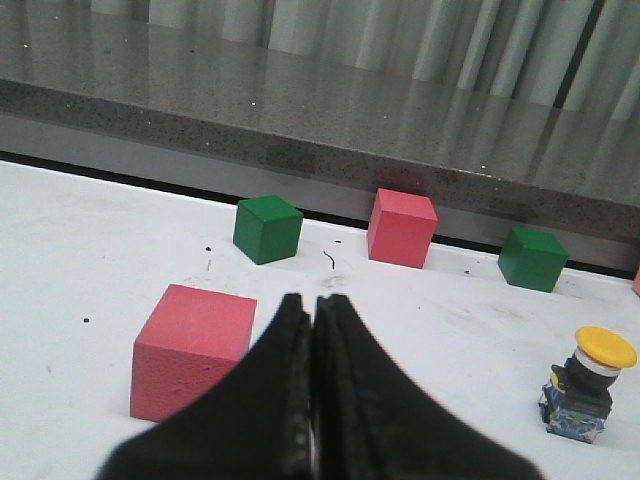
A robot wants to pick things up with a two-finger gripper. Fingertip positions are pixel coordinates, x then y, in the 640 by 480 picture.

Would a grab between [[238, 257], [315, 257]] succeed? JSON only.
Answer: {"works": false, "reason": "slips"}

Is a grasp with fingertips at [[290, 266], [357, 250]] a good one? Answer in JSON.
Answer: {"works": false, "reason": "misses"}

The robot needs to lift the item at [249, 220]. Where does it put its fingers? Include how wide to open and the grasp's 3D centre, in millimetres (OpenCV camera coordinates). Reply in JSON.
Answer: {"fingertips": [[230, 234], [302, 234]], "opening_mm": 74, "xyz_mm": [-54, 17, 495]}

